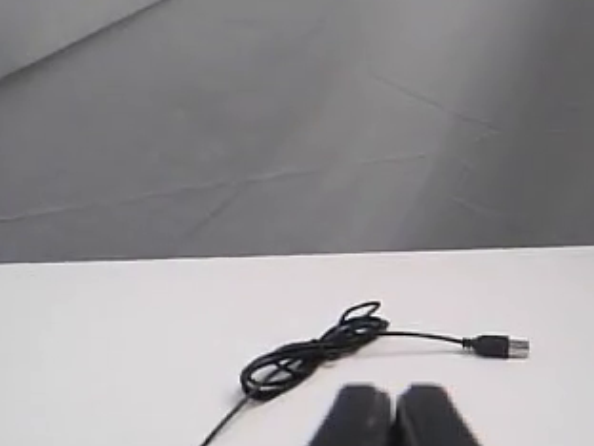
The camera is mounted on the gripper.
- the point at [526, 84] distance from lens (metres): 1.001
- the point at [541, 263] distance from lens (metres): 0.631
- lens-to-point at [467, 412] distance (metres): 0.482
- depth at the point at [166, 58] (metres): 1.058
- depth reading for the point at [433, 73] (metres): 1.006
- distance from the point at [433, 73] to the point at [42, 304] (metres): 0.531
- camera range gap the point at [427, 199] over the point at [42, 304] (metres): 0.413
